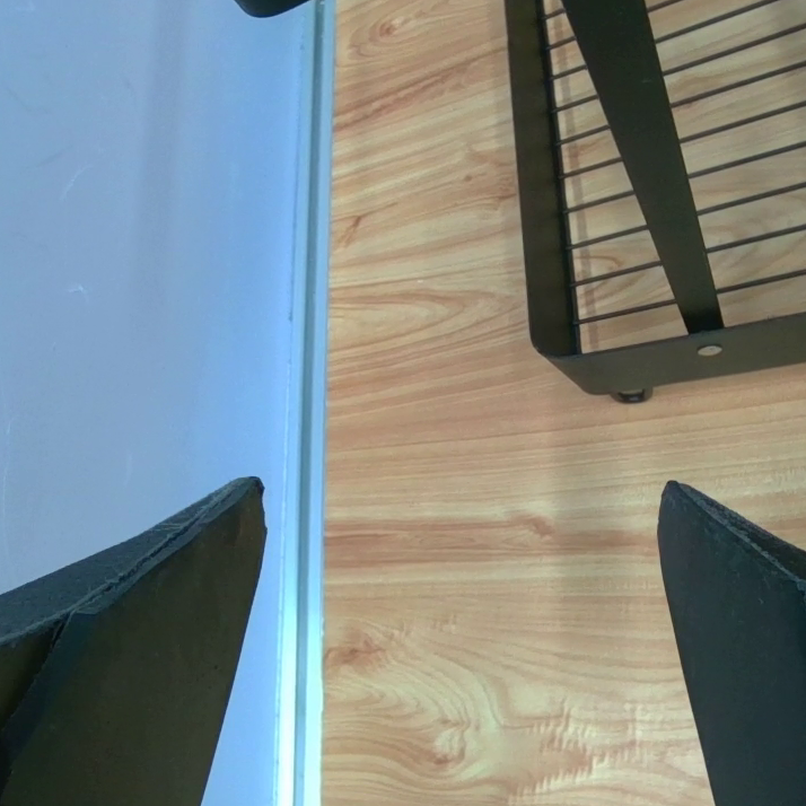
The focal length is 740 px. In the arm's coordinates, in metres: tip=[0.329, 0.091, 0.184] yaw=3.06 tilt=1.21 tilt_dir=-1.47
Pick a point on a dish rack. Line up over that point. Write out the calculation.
Dish rack: at (641, 79)
Spot straight below the gripper: (648, 572)
Offset right in the picture ≈ 0.047 m
Offset up in the picture ≈ 0.069 m
Picture right, in the arm's axes = (cos(yaw), sin(yaw)) = (cos(3.06), sin(3.06)) = (-0.997, 0.082)
Picture up, in the arm's axes = (-sin(yaw), cos(yaw)) = (-0.082, -0.997)
Move = offset right × picture right + offset up × picture up = 0.047 × (-0.997, 0.082) + 0.069 × (-0.082, -0.997) = (-0.053, -0.065) m
Goal = tip + move = (0.329, 0.091) + (-0.053, -0.065) = (0.276, 0.026) m
Distance to move = √((-0.053)² + (-0.065)²) = 0.084 m
Lined up already (within 0.02 m)? 0.084 ≥ 0.02, so no
